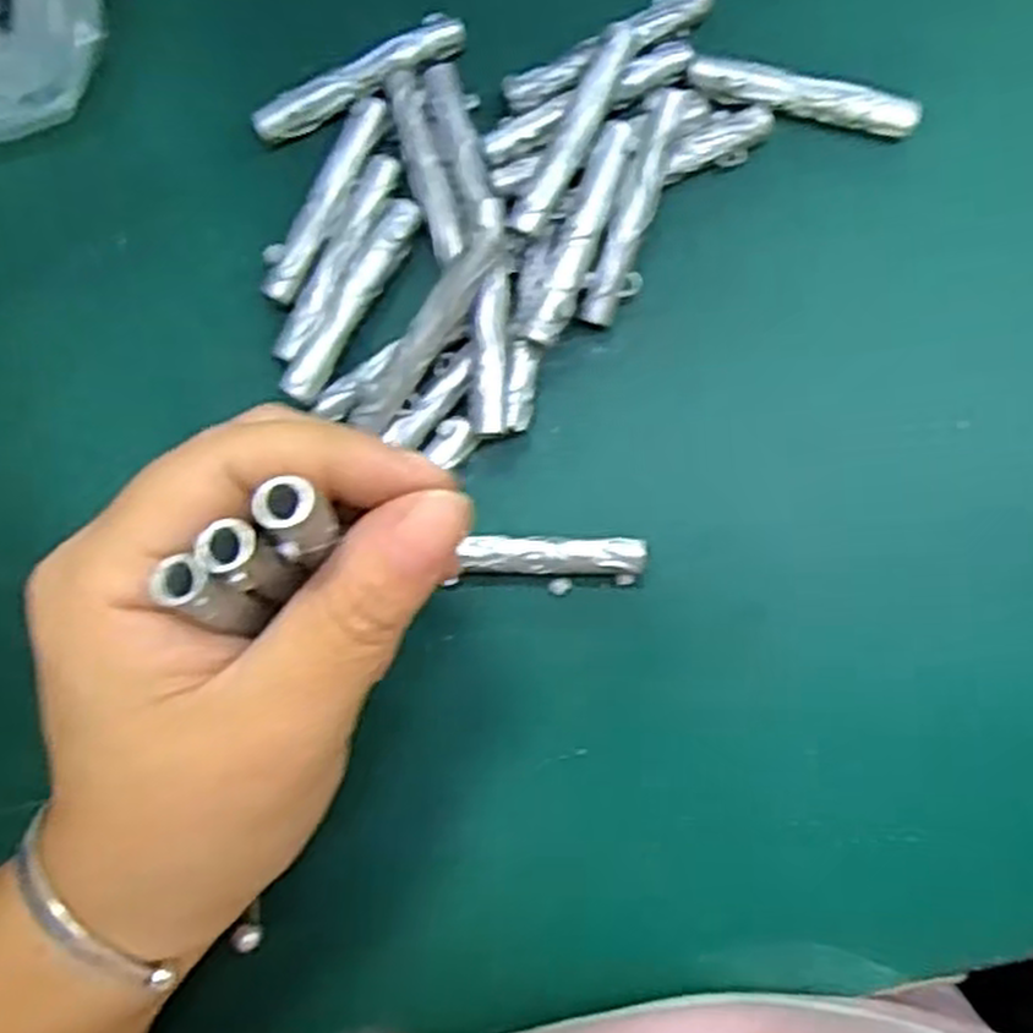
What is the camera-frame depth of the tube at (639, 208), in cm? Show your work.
Edges: (675, 89), (595, 326)
Physical size across the line of sight ≈ 6.5 cm
Apparent size = √((675 - 595)² + (326 - 89)²) = 250 px
Focal length ≈ 970 px
Depth = focal length × physical size / apparent size = 970 × 6.5 / 250 = 25.2 cm
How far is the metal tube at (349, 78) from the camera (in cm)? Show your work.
Edges: (256, 133), (463, 25)
Physical size across the line of sight ≈ 6.4 cm
Apparent size = √((463 - 256)² + (133 - 25)²) = 233 px
Depth = focal length × physical size / apparent size = 970 × 6.4 / 233 = 26.6 cm
